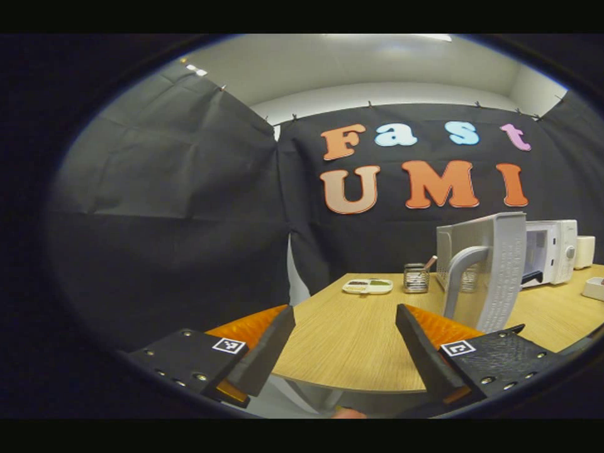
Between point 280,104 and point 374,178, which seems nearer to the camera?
point 374,178

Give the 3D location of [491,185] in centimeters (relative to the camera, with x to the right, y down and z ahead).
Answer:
(89.9, -24.4, 62.9)

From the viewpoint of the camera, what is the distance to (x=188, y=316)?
23.73 inches

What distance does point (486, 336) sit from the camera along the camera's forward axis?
0.05m

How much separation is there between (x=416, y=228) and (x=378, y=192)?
0.29m

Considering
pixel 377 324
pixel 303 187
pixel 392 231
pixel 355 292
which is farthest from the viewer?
pixel 303 187

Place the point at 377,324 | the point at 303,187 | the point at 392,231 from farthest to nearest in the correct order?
1. the point at 303,187
2. the point at 392,231
3. the point at 377,324

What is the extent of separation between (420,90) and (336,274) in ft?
5.58

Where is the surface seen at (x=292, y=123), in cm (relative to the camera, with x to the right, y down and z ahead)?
(-10.8, -84.8, 128.9)

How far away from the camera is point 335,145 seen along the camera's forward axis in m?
1.11

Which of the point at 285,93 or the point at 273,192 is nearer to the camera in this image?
the point at 273,192

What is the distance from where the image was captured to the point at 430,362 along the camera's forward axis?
0.06 meters

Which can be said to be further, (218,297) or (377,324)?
(218,297)

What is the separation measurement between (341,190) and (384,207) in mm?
258

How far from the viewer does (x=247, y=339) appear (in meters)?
0.09

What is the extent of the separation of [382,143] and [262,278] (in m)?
1.05

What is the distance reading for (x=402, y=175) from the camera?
913 mm

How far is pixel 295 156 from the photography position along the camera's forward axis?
1.25 metres

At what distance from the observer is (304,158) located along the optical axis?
1229mm

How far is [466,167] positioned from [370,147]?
557 millimetres

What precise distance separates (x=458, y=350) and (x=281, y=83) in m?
2.10

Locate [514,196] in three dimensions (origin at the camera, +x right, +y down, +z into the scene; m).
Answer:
(0.978, -0.177, 0.532)

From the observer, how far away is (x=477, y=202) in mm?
676
